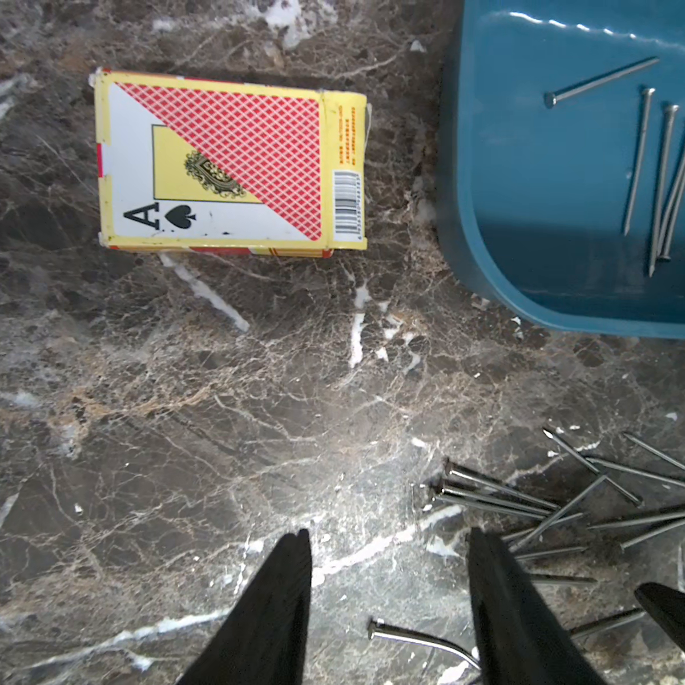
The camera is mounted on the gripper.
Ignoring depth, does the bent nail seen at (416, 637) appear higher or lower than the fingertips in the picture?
lower
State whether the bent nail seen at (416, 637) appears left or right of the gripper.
right
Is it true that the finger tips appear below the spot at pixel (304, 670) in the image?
no
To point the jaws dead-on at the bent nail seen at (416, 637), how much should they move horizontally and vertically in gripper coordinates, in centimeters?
right: 1.3 centimeters, down: 14.2 centimeters
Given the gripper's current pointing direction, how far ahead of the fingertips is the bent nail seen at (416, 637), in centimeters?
5.3 centimeters
